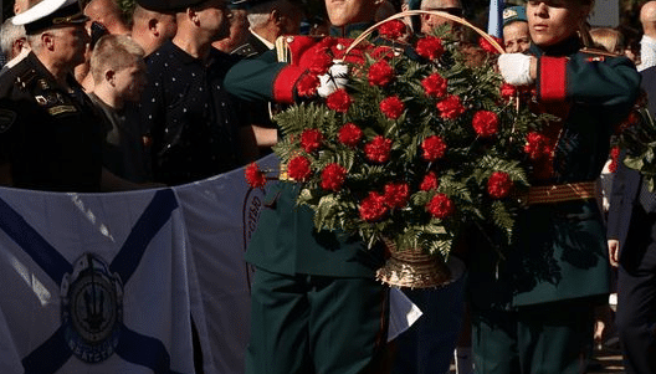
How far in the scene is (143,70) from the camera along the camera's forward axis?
10631 mm

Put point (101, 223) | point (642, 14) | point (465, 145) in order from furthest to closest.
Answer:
point (642, 14)
point (101, 223)
point (465, 145)

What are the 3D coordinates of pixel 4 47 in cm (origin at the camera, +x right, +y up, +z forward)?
(-156, 67, 1145)

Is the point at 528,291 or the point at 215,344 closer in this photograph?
the point at 528,291

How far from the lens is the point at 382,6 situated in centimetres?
982

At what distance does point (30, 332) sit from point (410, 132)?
307 cm

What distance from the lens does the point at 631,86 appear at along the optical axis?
25.0ft

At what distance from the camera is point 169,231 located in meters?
10.8

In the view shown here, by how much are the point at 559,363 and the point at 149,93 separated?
3929 mm

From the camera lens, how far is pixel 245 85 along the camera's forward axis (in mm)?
8013

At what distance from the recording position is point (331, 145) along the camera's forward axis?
24.9ft

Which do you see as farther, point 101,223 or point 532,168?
point 101,223

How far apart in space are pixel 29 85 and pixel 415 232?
122 inches

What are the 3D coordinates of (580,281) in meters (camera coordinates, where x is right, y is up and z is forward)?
(0.82, -0.31, 7.61)

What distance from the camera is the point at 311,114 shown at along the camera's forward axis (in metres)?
7.63

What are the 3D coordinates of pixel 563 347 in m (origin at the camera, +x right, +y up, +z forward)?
(0.77, -0.53, 7.67)

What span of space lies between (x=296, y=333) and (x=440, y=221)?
0.77 meters

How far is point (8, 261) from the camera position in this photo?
997 centimetres

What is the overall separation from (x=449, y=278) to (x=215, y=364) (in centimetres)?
360

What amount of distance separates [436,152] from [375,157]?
20cm

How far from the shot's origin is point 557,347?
7671mm

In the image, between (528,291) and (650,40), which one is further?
(650,40)

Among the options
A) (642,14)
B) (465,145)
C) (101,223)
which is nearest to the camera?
(465,145)
